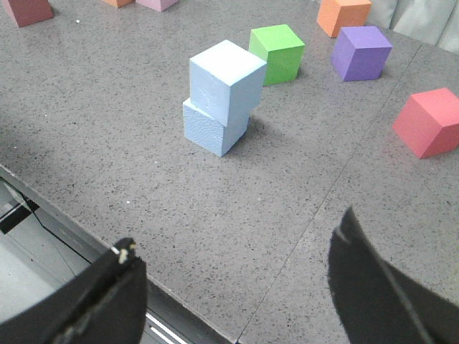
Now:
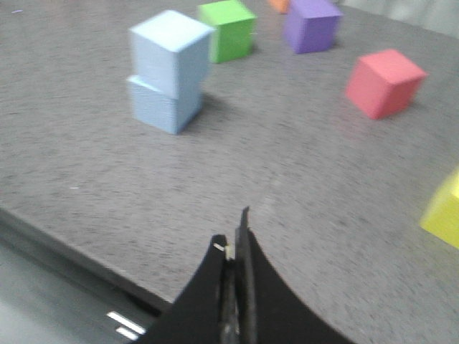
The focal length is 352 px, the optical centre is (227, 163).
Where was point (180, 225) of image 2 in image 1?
[223, 250]
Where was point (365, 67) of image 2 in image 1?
[416, 105]
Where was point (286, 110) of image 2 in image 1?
[331, 140]
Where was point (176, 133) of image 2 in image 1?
[223, 156]
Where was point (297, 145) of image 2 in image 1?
[341, 178]
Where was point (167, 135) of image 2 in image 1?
[214, 157]
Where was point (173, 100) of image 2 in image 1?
[223, 127]
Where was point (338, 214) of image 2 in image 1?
hidden
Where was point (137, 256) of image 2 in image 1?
[182, 277]
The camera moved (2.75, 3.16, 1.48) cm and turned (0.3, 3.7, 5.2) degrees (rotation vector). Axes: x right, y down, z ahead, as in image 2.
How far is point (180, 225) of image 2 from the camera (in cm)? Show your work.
Match in image 1: (223, 250)
Lens distortion: small
Corrected for the turn = (223, 250) rotated by (-0.3, -3.7, -5.2) degrees = (208, 253)
Shift in x = 208 - 180 = 28 px
Pixels from centre = 208 - 227 = -19 px
Depth = (focal length * move right - pixels from centre * move ahead) / shift = (352 * 2.75 - (-19) * 1.48) / 28 = (968 - (-28.12)) / 28 = 996.12 / 28 = 35.6 cm
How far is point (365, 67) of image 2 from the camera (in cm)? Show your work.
Match in image 1: (416, 105)
Lens distortion: small
Corrected for the turn = (416, 105) rotated by (-0.3, -3.7, -5.2) degrees = (382, 93)
Shift in y = 93 - 67 = 26 px
Pixels from centre = 93 - 163 = -70 px
Depth = (focal length * move down - pixels from centre * move ahead) / shift = (352 * 3.16 - (-70) * 1.48) / 26 = (1112.32 - (-103.6)) / 26 = 1215.92 / 26 = 46.8 cm
